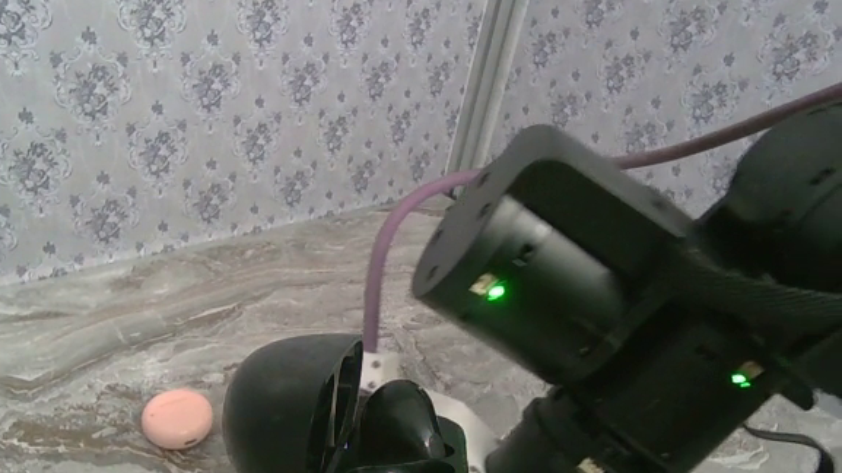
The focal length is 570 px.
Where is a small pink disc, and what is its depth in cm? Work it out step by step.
Location: (178, 415)
Edge pixels: (142, 418), (212, 418)
Size in pixels = 212 - 142 = 70 px
Actual size ≈ 4.9 cm
Distance = focal length * actual size / size in pixels = 570 * 4.9 / 70 = 39.9 cm
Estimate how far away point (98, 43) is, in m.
0.492
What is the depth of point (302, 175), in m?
0.718
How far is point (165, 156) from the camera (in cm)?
58.5
